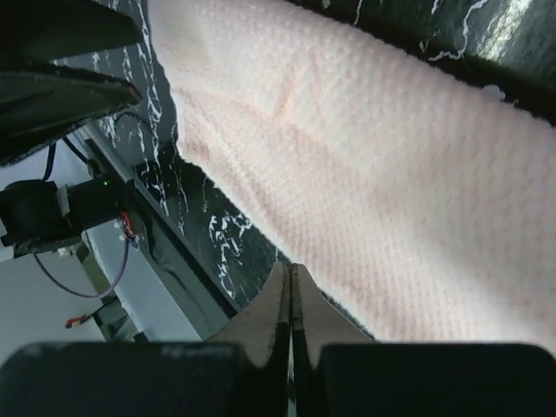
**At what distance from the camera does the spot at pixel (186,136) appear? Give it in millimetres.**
That's 280 millimetres.

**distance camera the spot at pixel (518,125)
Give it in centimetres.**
It's about 11.9 centimetres away.

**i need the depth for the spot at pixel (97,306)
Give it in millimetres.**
About 2526 millimetres from the camera.

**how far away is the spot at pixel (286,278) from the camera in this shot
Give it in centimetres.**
12.2 centimetres or so.

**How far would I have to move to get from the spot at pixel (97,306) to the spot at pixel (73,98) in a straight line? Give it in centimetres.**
About 264.5 centimetres.

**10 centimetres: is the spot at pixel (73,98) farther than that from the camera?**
Yes

